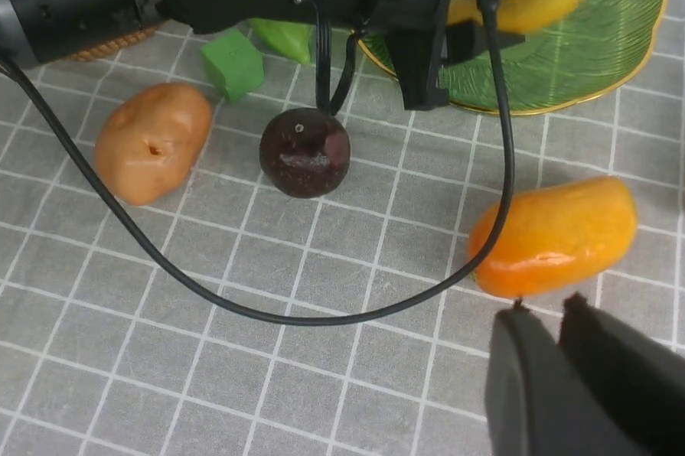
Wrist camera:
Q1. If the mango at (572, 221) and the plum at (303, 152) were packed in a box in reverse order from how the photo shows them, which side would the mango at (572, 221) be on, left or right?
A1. left

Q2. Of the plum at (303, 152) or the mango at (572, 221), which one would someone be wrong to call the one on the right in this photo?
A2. the plum

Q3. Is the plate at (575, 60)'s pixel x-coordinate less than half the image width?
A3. no

